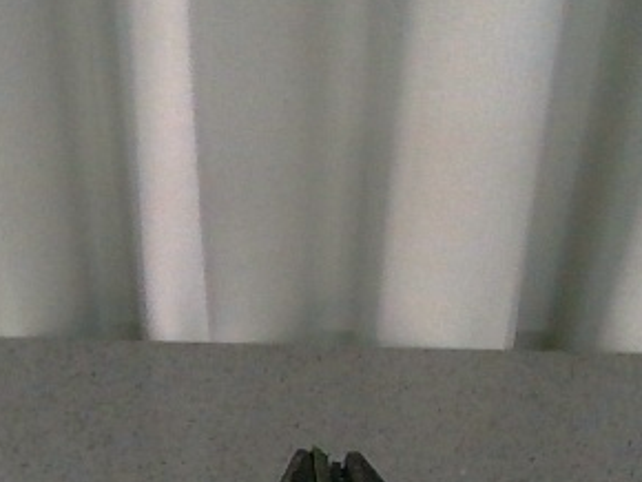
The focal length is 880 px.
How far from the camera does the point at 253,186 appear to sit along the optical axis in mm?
564

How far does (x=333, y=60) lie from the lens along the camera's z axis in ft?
1.784

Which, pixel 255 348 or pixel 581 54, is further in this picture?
pixel 255 348

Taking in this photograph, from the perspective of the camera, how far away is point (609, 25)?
54.7 centimetres

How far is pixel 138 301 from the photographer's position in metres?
0.637

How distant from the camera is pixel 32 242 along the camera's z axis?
1.925 ft

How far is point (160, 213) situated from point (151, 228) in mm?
17

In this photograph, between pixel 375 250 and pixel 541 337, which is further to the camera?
pixel 541 337

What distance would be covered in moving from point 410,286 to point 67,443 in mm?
250

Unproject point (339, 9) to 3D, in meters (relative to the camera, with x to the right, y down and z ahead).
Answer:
(0.010, -0.136, 0.529)

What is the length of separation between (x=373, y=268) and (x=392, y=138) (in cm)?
10.2

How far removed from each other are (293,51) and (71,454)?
0.270 meters

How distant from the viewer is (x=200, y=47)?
0.501 metres

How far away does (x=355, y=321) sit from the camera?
0.650m

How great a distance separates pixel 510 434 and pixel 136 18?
0.329 meters

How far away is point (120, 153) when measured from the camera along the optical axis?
0.577m

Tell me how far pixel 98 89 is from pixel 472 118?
236 mm

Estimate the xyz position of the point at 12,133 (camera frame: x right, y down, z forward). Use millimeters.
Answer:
(-195, -68, 544)

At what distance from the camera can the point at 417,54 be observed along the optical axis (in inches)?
20.75

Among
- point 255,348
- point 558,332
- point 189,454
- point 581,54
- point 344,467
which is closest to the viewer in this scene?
point 344,467

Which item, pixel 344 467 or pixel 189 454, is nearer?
pixel 344 467

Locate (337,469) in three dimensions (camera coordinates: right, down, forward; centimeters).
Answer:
(0.2, 2.4, 9.3)

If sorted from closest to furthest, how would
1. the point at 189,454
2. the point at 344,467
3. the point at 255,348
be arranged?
the point at 344,467, the point at 189,454, the point at 255,348
